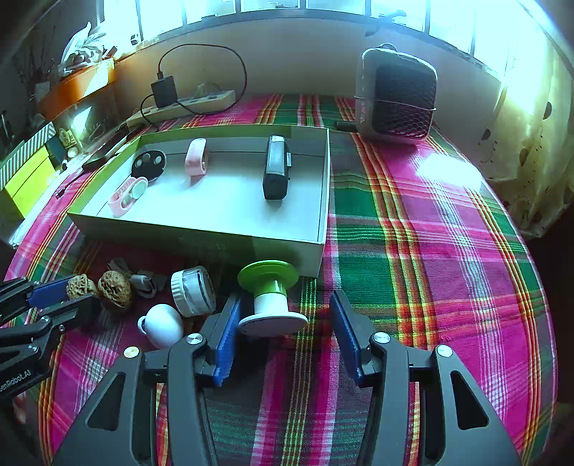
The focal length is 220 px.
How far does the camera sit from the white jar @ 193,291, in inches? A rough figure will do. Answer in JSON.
{"result_in": 4}
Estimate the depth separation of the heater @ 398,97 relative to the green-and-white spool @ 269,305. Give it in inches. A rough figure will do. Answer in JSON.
{"result_in": 4}
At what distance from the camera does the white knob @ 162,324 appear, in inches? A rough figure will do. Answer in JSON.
{"result_in": 4}
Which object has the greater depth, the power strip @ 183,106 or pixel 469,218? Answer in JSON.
{"result": "power strip @ 183,106"}
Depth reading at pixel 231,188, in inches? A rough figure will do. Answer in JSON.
{"result_in": 8}
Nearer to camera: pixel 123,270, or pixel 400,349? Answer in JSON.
{"result": "pixel 400,349"}
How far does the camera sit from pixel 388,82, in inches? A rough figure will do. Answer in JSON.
{"result_in": 7}
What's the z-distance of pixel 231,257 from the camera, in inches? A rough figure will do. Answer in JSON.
{"result_in": 5}
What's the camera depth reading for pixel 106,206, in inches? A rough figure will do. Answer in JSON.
{"result_in": 7}
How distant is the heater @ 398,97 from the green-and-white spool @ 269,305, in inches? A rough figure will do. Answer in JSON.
{"result_in": 11}
